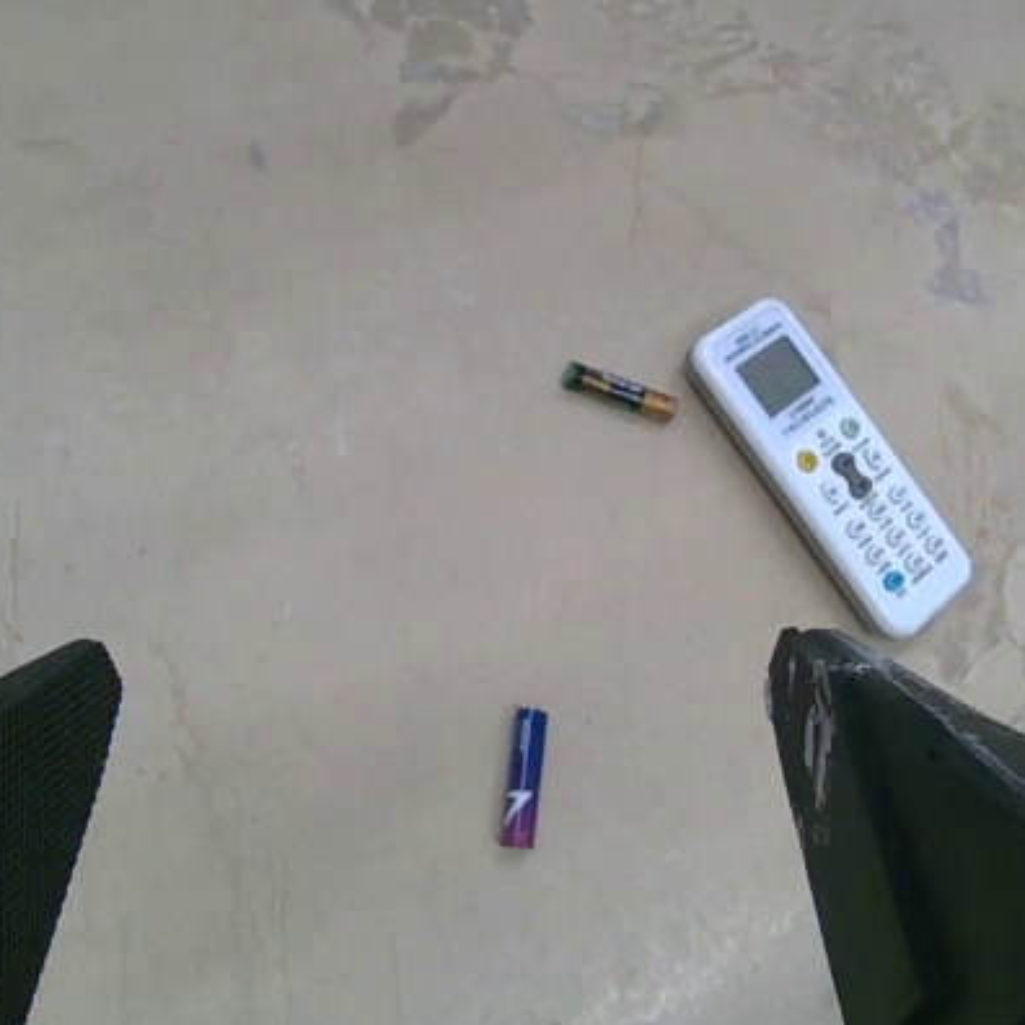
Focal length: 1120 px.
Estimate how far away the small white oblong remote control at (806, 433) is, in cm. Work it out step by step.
True span ≈ 12.9 cm
Opposite edges: (728, 322), (933, 612)
Span in pixels = √((933 − 728)² + (612 − 322)²) = 355 px
Distance from the camera = focal length × true span ÷ span in pixels = 1120 × 12.9 ÷ 355 = 40.7 cm
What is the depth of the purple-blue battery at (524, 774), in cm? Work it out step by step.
True span ≈ 4.4 cm
Opposite edges: (516, 848), (533, 707)
Span in pixels = √((533 − 516)² + (848 − 707)²) = 142 px
Distance from the camera = focal length × true span ÷ span in pixels = 1120 × 4.4 ÷ 142 = 34.7 cm
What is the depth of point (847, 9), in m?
0.518
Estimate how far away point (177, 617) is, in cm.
33.9
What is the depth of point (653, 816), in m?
0.369
